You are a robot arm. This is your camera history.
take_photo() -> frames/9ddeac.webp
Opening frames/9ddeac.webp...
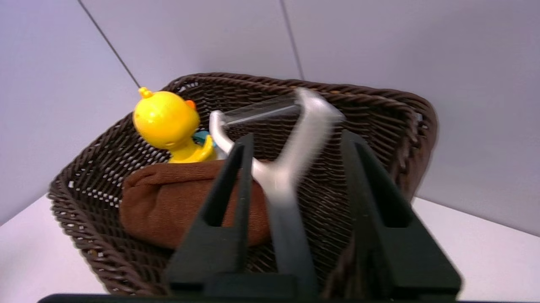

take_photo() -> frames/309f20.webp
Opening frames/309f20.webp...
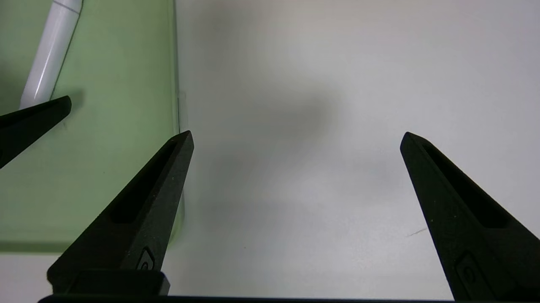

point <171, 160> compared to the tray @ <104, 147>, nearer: point <171, 160>
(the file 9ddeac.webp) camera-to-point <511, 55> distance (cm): 13.6
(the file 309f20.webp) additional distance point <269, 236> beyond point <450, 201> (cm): 14.9
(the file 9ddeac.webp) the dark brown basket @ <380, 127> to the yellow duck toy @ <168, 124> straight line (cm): 18.4
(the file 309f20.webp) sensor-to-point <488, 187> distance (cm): 22.3
